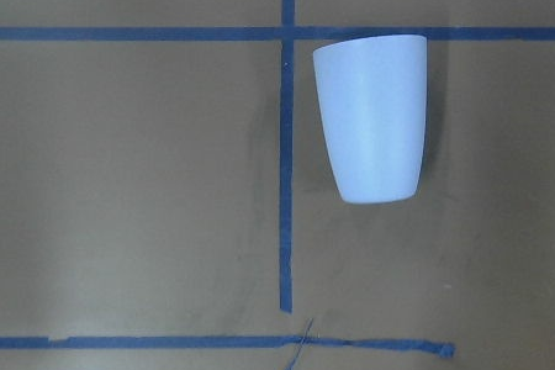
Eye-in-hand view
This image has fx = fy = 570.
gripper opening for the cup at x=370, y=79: 0.071 metres.
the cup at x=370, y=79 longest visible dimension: 0.109 metres.
